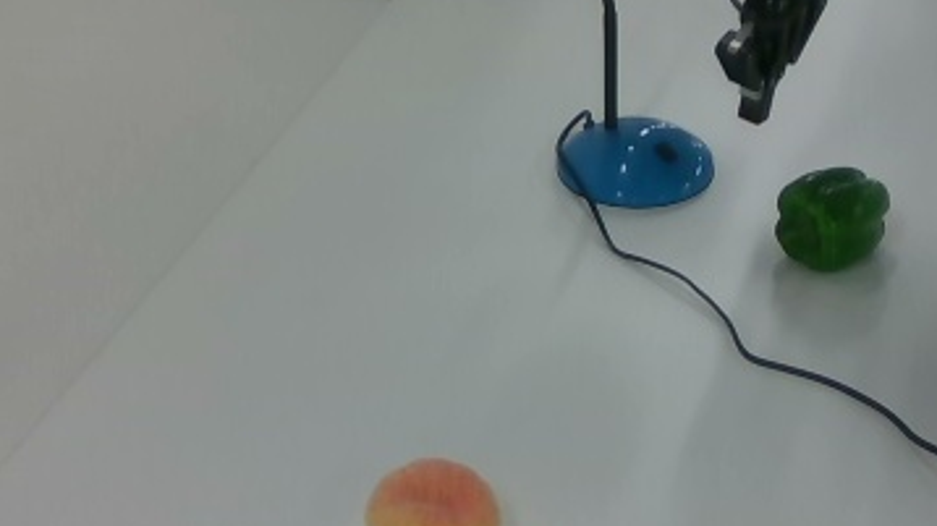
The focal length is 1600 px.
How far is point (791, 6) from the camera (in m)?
1.220
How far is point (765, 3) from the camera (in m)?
1.187
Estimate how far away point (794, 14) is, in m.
1.227
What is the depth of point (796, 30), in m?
1.235
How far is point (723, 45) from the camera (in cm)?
120.1
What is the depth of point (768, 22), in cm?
120.0
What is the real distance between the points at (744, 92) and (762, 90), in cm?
1.4
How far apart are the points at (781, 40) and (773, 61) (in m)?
0.019
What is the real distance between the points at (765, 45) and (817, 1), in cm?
7.4
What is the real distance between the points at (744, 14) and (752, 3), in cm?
1.1
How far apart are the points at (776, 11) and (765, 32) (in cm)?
1.7
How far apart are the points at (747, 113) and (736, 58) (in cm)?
8.8
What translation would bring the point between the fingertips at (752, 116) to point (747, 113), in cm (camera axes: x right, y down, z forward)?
-0.7, 0.0, -1.6
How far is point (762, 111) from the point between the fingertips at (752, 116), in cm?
1.9
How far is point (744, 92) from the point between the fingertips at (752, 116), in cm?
3.1
